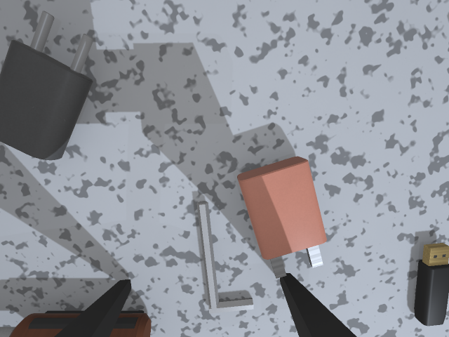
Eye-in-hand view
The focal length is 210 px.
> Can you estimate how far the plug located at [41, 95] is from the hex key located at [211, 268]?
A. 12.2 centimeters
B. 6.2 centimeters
A
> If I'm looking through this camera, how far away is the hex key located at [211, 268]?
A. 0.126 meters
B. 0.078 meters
A
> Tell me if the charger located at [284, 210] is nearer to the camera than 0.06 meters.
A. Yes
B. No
B
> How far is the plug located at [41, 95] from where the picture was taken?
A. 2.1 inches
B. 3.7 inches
B
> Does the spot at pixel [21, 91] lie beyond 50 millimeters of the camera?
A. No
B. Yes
B
